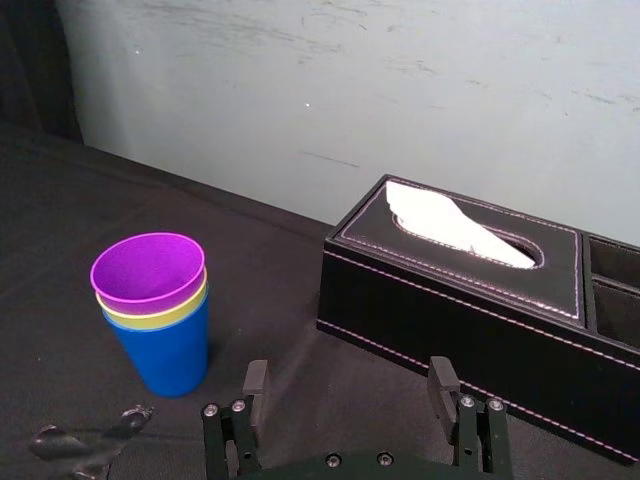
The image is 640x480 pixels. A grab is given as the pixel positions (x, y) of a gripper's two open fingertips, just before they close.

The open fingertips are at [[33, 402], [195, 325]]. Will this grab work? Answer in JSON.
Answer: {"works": false, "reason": "finger_hits_object"}

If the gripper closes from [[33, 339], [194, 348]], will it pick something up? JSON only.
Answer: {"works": false, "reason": "slips"}

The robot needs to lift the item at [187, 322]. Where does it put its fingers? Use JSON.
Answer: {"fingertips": [[84, 319], [224, 281]]}

